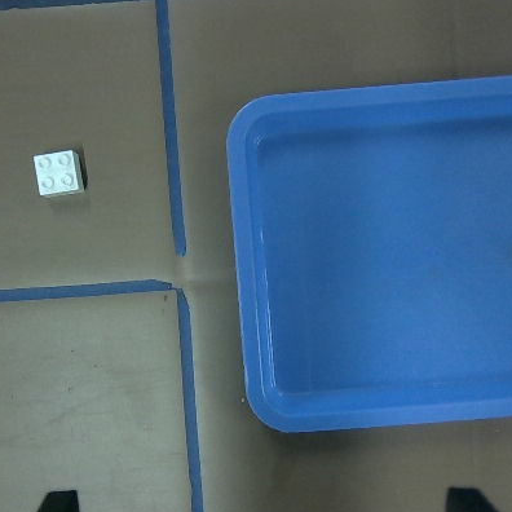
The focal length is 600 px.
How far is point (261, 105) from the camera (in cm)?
46.0
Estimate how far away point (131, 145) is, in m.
0.50
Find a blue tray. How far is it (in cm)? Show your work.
Pixel: (432, 232)
Opposite edges: (426, 84), (451, 419)
Size in pixels = √((451 − 426)² + (419 − 84)²) = 336 px
Real size ≈ 26.1 cm
Depth = focal length × real size ÷ size in pixels = 600 × 26.1 ÷ 336 = 46.6 cm
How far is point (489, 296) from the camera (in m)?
0.50
